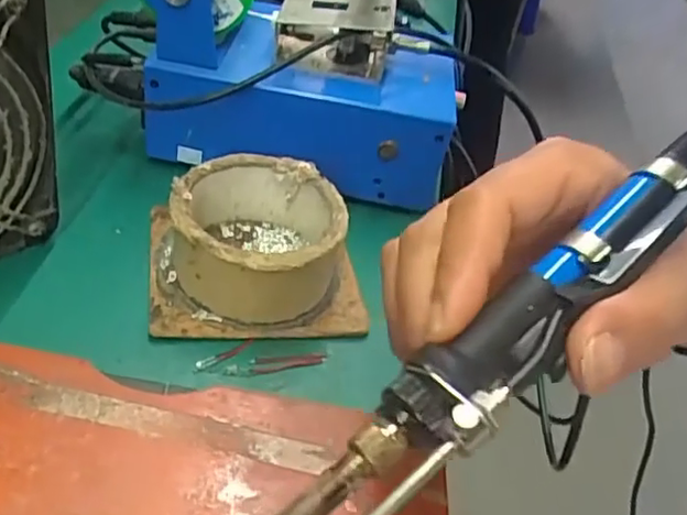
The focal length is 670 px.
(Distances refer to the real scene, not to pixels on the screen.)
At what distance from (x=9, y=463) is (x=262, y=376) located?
0.404ft

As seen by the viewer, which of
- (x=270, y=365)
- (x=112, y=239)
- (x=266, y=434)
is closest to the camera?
(x=266, y=434)

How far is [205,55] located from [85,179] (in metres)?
0.112

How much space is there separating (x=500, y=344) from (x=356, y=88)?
23.1 cm

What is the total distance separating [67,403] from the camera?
23.8 centimetres

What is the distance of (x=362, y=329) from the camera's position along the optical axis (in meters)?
0.341

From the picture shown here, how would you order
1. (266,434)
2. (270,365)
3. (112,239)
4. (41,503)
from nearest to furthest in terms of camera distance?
1. (41,503)
2. (266,434)
3. (270,365)
4. (112,239)

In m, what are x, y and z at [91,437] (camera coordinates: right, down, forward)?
(-0.090, 0.064, 0.230)

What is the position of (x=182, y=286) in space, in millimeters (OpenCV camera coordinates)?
(-81, 15, 330)

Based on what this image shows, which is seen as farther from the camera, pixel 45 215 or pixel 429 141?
pixel 429 141

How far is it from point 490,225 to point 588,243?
30 millimetres

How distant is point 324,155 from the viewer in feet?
1.310

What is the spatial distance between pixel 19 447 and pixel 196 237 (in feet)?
0.397

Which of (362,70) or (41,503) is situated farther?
(362,70)

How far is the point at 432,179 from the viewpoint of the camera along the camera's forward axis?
1.319 feet

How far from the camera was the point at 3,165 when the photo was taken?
29.4cm

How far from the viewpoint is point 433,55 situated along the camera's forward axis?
0.405 m

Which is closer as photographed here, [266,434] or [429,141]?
[266,434]

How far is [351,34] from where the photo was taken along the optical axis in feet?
1.240

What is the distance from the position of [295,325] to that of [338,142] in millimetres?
118

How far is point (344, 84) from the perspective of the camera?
0.382 m

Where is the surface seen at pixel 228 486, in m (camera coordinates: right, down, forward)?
(-0.040, 0.080, 0.229)

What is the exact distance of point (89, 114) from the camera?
438 millimetres
